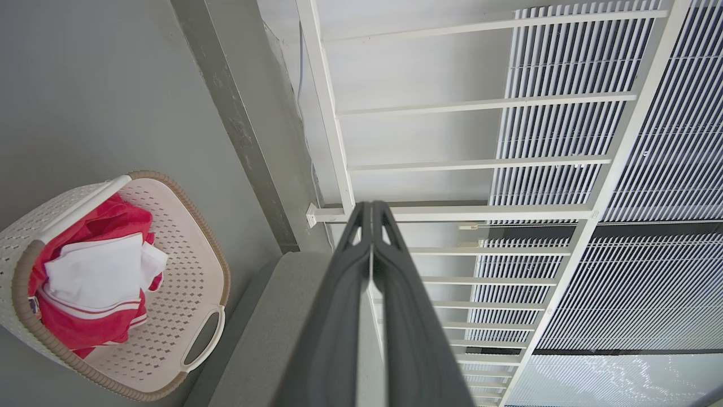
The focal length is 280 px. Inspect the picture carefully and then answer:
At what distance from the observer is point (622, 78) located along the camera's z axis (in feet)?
2.193

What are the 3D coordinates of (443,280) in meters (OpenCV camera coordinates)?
(0.365, 0.371, 1.175)

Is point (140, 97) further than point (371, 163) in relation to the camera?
No

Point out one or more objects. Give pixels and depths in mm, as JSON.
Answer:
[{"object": "basket", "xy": [187, 266], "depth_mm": 484}]

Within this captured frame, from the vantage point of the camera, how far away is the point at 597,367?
1.452 m

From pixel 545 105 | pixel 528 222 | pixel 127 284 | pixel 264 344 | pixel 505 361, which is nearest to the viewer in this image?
pixel 127 284

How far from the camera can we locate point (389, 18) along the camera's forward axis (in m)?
0.821

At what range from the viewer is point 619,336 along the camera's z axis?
131.7cm

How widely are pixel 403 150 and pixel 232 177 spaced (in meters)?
0.646

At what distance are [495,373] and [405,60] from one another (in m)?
1.604

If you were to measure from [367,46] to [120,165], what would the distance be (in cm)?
75.7

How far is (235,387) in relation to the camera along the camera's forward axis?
491 millimetres

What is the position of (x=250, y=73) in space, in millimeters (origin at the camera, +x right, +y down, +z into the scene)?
(-278, -308, 697)

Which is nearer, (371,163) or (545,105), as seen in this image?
(545,105)

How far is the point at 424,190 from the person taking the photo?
116.8 cm

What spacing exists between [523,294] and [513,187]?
596 mm

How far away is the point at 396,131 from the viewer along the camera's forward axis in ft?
3.454

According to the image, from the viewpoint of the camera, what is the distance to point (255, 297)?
26.18 inches
